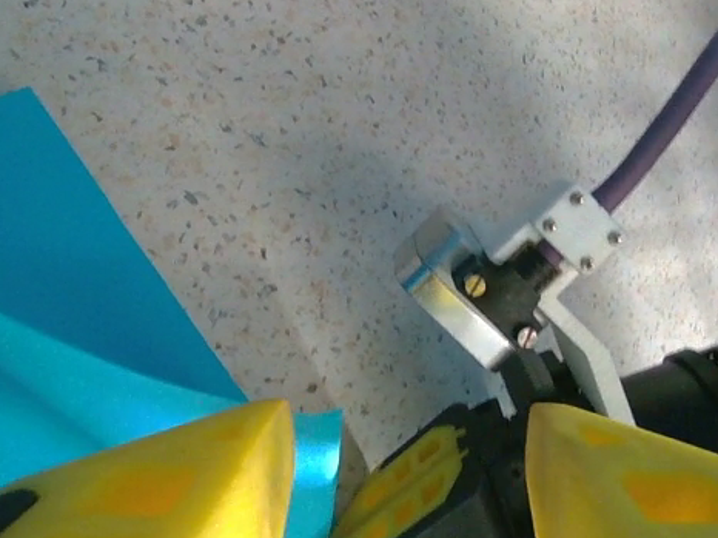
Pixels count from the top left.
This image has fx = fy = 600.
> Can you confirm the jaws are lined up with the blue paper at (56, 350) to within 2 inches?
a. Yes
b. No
b
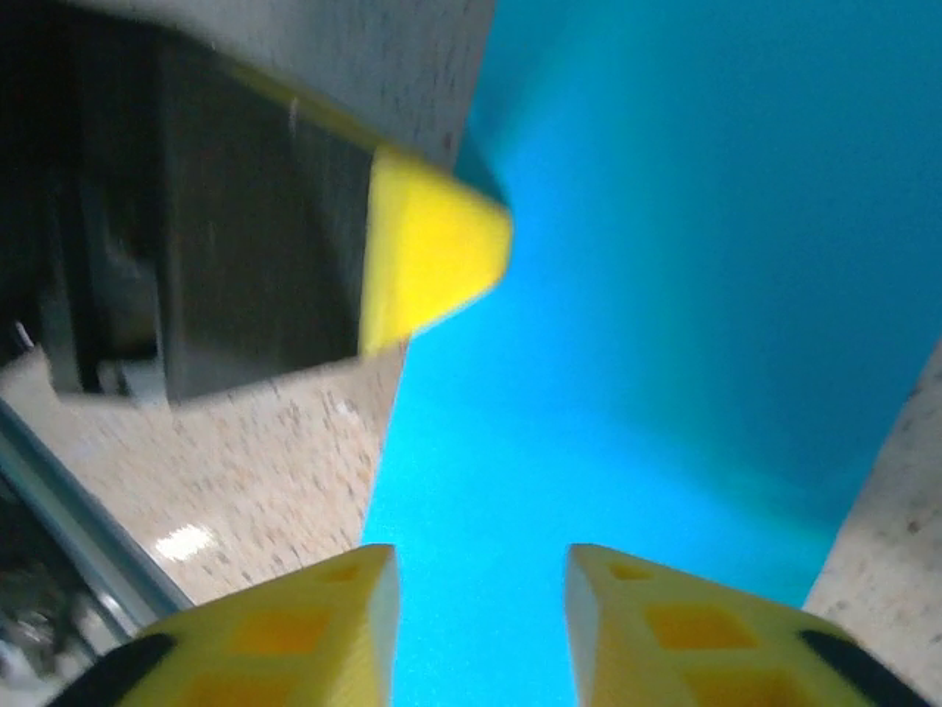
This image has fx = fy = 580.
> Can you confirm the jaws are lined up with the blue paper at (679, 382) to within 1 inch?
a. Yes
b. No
b
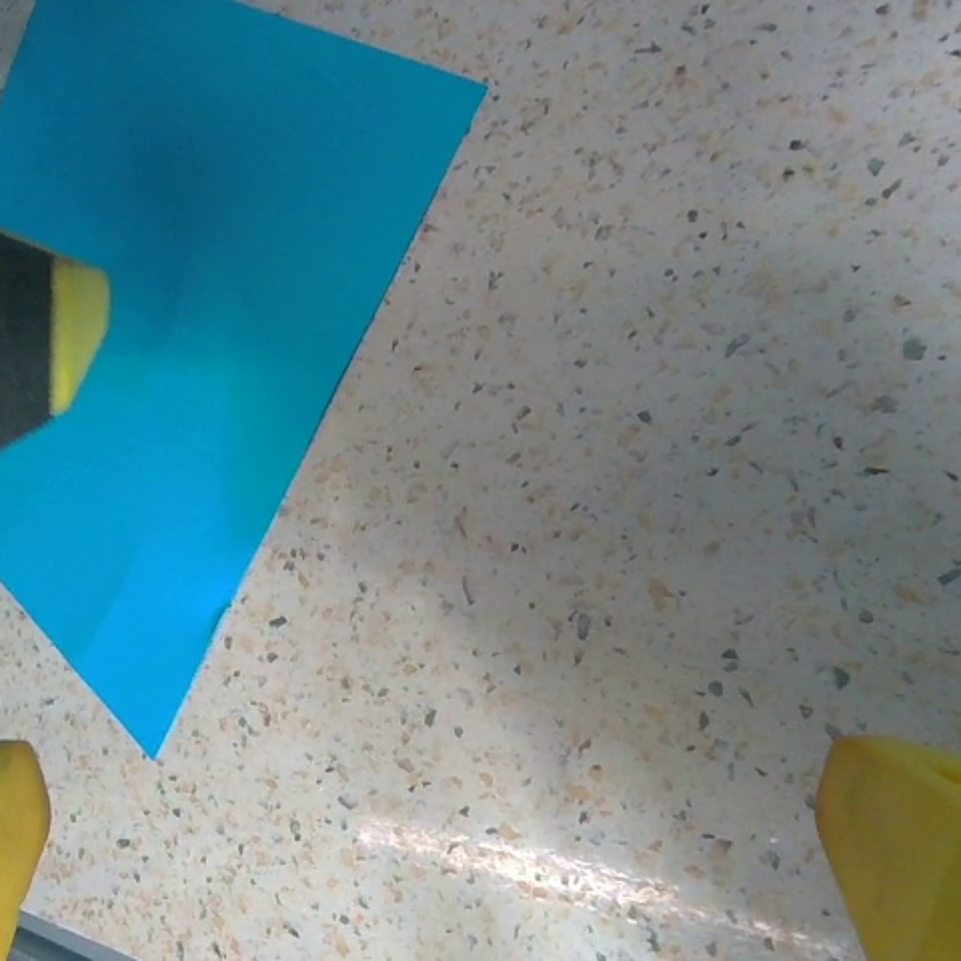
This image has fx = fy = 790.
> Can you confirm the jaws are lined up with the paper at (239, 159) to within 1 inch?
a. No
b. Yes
a
